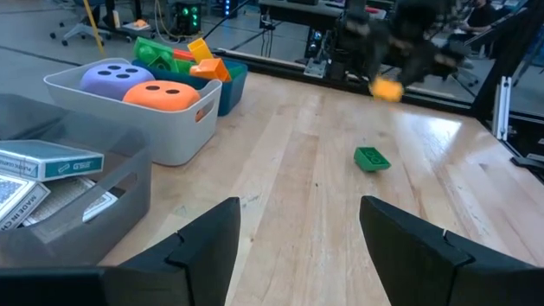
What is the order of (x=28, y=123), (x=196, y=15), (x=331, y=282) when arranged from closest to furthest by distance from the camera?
(x=331, y=282) < (x=28, y=123) < (x=196, y=15)

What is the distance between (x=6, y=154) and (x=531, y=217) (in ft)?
2.022

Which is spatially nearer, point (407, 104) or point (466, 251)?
point (466, 251)

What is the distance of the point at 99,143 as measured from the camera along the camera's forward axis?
0.311 m

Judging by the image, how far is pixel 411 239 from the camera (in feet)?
0.234

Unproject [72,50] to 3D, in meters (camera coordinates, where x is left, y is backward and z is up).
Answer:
(1.647, -2.300, 0.845)

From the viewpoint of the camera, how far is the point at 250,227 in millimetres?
306

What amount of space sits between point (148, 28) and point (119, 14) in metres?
0.483

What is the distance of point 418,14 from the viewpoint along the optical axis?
0.382 metres

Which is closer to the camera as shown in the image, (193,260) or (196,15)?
(193,260)

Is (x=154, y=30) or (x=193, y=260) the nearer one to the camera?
(x=193, y=260)

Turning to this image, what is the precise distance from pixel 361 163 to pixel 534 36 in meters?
0.482

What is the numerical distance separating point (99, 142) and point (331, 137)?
0.352 meters

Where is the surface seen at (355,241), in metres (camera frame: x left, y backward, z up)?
(-0.092, -0.307, -0.098)

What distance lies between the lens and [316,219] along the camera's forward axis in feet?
1.078

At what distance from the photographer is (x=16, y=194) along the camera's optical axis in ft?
0.759

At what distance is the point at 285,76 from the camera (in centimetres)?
72.4

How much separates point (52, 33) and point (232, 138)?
10.202ft

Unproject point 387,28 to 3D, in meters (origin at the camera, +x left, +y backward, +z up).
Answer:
(-0.166, -0.399, 0.179)

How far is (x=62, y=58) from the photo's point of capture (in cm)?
213.1

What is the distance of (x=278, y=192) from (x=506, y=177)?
15.63 inches

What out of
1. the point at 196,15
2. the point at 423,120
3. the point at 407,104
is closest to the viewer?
the point at 423,120

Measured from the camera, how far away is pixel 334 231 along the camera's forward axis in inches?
12.45
